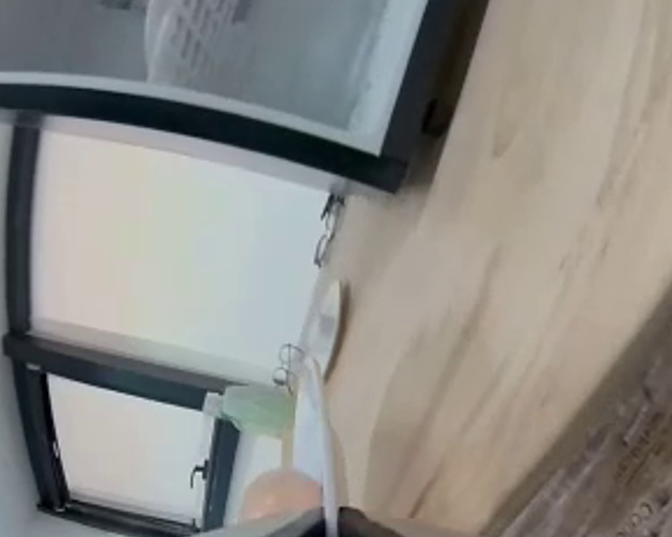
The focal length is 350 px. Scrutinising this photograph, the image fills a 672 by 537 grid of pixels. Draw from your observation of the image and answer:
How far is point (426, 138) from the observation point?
302mm

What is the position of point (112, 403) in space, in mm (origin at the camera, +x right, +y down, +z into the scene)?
(-852, 479, 1134)

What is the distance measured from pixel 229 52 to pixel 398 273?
343 millimetres

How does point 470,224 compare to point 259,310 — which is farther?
point 259,310

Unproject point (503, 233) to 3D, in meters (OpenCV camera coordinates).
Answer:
(0.077, -0.018, 0.157)

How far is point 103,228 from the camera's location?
1039 mm

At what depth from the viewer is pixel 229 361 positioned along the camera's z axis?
1.181 meters

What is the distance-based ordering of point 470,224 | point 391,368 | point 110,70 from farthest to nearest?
point 110,70, point 391,368, point 470,224

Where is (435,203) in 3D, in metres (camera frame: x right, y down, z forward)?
(0.070, -0.047, 0.246)

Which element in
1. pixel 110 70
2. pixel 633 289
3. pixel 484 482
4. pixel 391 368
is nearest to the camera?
pixel 633 289

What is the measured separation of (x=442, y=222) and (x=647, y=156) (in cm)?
14.1

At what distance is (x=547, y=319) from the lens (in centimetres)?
11.5

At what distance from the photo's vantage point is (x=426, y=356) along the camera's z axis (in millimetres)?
195

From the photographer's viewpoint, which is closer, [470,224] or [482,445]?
[482,445]

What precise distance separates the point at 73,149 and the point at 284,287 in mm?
820

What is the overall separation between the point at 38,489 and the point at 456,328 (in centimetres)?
199.7

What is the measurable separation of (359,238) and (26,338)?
1.307 m

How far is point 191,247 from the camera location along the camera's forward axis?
1081mm

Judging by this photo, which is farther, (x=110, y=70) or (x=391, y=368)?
(x=110, y=70)

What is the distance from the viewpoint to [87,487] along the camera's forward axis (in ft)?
3.945

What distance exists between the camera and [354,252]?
46.8 centimetres

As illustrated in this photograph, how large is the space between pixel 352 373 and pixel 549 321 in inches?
9.35

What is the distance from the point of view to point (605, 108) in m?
0.110
